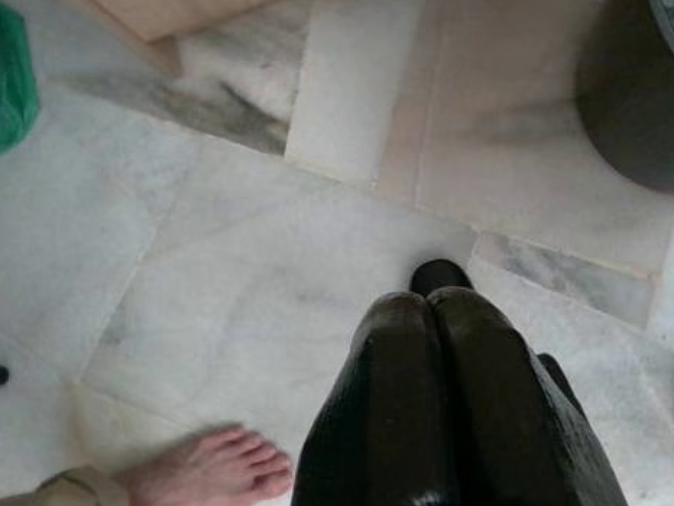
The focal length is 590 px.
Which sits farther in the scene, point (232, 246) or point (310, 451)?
point (232, 246)

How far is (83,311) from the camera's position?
0.721 metres

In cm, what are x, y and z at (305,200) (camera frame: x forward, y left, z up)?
(67.5, 3.5, 6.0)

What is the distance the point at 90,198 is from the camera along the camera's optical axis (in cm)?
72.7

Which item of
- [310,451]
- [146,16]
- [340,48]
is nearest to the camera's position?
[310,451]

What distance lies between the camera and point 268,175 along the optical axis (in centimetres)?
68.5

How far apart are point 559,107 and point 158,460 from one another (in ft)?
1.953

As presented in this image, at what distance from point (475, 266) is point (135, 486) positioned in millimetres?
434

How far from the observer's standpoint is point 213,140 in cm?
69.9

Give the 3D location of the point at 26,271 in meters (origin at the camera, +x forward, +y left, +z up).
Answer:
(0.739, 0.374, -0.022)

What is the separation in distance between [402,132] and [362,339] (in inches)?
23.82

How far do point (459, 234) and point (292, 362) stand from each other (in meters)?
0.235

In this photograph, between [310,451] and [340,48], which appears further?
[340,48]

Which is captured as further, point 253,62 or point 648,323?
point 253,62

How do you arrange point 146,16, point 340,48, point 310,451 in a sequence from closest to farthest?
point 310,451
point 146,16
point 340,48

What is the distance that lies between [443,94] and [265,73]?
0.207 metres

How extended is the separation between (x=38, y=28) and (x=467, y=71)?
52.4 centimetres

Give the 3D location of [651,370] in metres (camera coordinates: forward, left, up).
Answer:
(0.594, -0.333, -0.125)

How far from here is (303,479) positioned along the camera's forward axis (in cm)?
6.6

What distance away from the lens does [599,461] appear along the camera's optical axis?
0.063 meters

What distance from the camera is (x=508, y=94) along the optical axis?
25.20 inches

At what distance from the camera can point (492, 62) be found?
645 mm

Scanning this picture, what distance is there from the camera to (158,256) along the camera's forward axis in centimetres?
70.6
